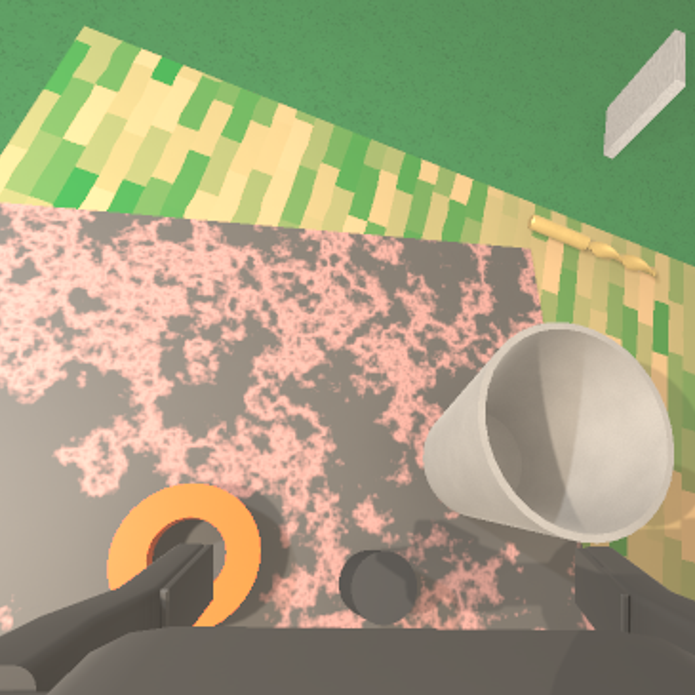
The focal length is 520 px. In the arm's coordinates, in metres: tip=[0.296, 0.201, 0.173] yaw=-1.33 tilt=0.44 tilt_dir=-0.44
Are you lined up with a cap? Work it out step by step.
Cap: pixel (377, 585)
Spot straight below the gripper: (315, 558)
Error right in the picture ≈ 0.023 m
Error up in the picture ≈ -0.011 m
Picture right, in the arm's axes = (cos(yaw), sin(yaw)) = (cos(-1.33), sin(-1.33)) = (0.238, -0.971)
Picture up, in the arm's axes = (-sin(yaw), cos(yaw)) = (0.971, 0.238)
Move = error right × picture right + error up × picture up = 0.023 × (0.238, -0.971) + (-0.011) × (0.971, 0.238) = (-0.005, -0.025) m
Target = tip + move = (0.296, 0.201) + (-0.005, -0.025) = (0.291, 0.176) m
Distance to move = √((-0.005)² + (-0.025)²) = 0.025 m
Lined up (within 0.02 m)? 0.025 ≥ 0.02, so no
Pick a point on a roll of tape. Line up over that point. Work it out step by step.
Roll of tape: pixel (185, 505)
Spot straight below the gripper: (315, 558)
Error right in the picture ≈ -0.061 m
Error up in the picture ≈ 0.022 m
Picture right, in the arm's axes = (cos(yaw), sin(yaw)) = (cos(-1.33), sin(-1.33)) = (0.238, -0.971)
Picture up, in the arm's axes = (-sin(yaw), cos(yaw)) = (0.971, 0.238)
Move = error right × picture right + error up × picture up = -0.061 × (0.238, -0.971) + 0.022 × (0.971, 0.238) = (0.007, 0.064) m
Target = tip + move = (0.296, 0.201) + (0.007, 0.064) = (0.303, 0.265) m
Distance to move = √(0.007² + 0.064²) = 0.064 m
Lined up before the move (within 0.02 m)? 0.064 ≥ 0.02, so no
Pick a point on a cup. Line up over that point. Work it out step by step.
Cup: pixel (555, 438)
Spot straight below the gripper: (315, 558)
Error right in the picture ≈ 0.116 m
Error up in the picture ≈ 0.058 m
Picture right, in the arm's axes = (cos(yaw), sin(yaw)) = (cos(-1.33), sin(-1.33)) = (0.238, -0.971)
Picture up, in the arm's axes = (-sin(yaw), cos(yaw)) = (0.971, 0.238)
Move = error right × picture right + error up × picture up = 0.116 × (0.238, -0.971) + 0.058 × (0.971, 0.238) = (0.084, -0.099) m
Target = tip + move = (0.296, 0.201) + (0.084, -0.099) = (0.380, 0.102) m
Distance to move = √(0.084² + (-0.099)²) = 0.130 m
Lined up before the move (within 0.02 m)? 0.130 ≥ 0.02, so no
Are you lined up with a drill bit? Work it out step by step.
Drill bit: pixel (585, 242)
Spot straight below the gripper: (315, 558)
Error right in the picture ≈ 0.173 m
Error up in the picture ≈ 0.200 m
Picture right, in the arm's axes = (cos(yaw), sin(yaw)) = (cos(-1.33), sin(-1.33)) = (0.238, -0.971)
Picture up, in the arm's axes = (-sin(yaw), cos(yaw)) = (0.971, 0.238)
Move = error right × picture right + error up × picture up = 0.173 × (0.238, -0.971) + 0.200 × (0.971, 0.238) = (0.235, -0.120) m
Target = tip + move = (0.296, 0.201) + (0.235, -0.120) = (0.531, 0.081) m
Distance to move = √(0.235² + (-0.120)²) = 0.264 m
Lined up (within 0.02 m)? 0.264 ≥ 0.02, so no
